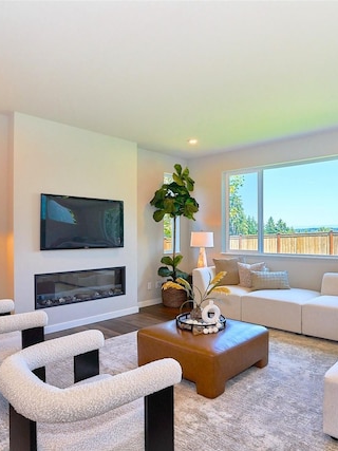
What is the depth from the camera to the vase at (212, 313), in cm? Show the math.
Edges: (210, 300), (210, 324)
True size across the line of sight ≈ 22.3 cm
Apparent size = 324 - 300 = 24 px
Focal length ≈ 310 px
Distance = focal length · true size / apparent size = 310 · 22.3 / 24 = 288.0 cm
